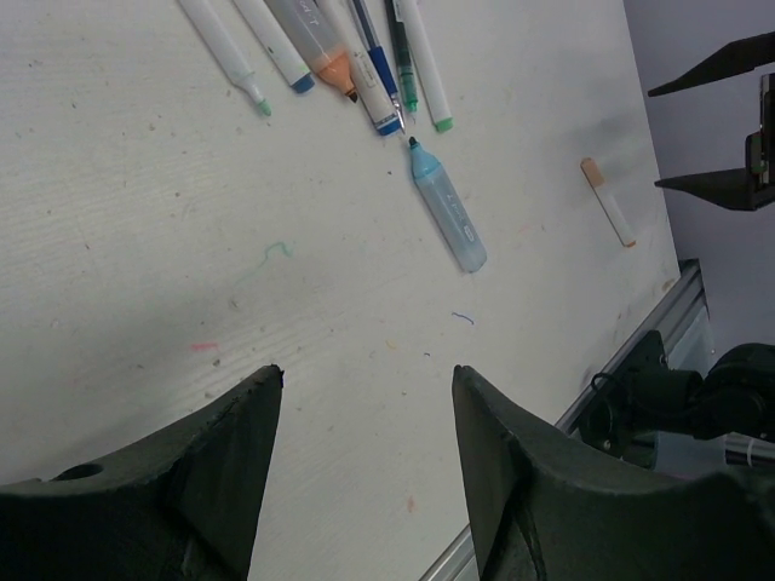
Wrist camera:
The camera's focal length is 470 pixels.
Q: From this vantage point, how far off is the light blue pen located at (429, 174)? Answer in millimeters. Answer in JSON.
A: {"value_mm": 309}
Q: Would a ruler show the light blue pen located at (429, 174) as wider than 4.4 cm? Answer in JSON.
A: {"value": false}
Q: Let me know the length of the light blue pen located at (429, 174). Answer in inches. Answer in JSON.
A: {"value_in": 4.0}
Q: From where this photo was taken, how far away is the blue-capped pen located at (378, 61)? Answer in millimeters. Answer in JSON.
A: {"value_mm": 291}
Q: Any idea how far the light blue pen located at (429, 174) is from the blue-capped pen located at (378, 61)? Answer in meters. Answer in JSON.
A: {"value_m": 0.076}
